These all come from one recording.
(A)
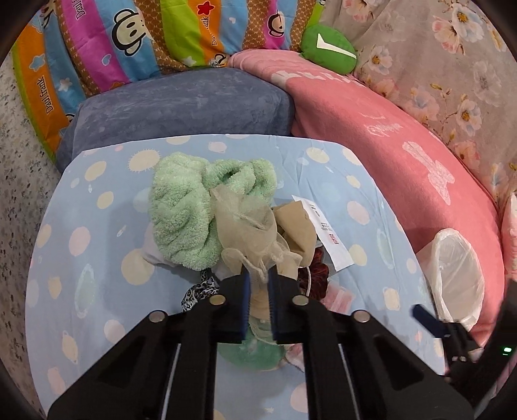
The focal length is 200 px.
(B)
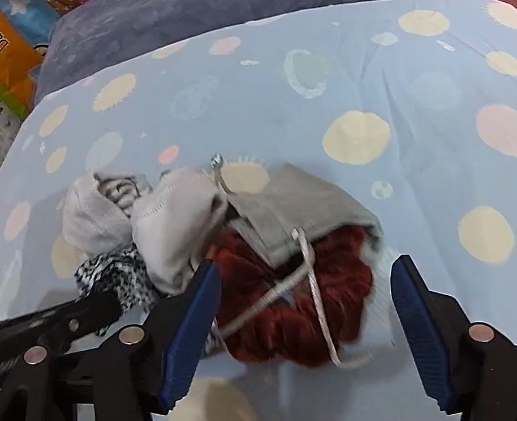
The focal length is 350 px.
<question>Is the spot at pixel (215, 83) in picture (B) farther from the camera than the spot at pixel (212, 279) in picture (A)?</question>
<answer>yes</answer>
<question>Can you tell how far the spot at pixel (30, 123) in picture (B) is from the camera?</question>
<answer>424 millimetres</answer>
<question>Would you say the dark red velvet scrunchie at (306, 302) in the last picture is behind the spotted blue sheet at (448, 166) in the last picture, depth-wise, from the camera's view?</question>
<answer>no</answer>
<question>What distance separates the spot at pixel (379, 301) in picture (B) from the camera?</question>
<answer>166 millimetres</answer>
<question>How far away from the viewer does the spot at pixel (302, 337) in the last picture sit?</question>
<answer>142 millimetres</answer>
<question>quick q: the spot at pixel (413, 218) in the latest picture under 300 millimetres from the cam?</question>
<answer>yes</answer>
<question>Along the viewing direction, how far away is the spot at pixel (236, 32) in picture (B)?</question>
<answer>346 millimetres</answer>
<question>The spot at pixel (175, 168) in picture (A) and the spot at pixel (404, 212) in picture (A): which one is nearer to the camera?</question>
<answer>the spot at pixel (175, 168) in picture (A)</answer>
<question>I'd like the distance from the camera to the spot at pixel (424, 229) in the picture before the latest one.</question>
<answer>382 millimetres</answer>
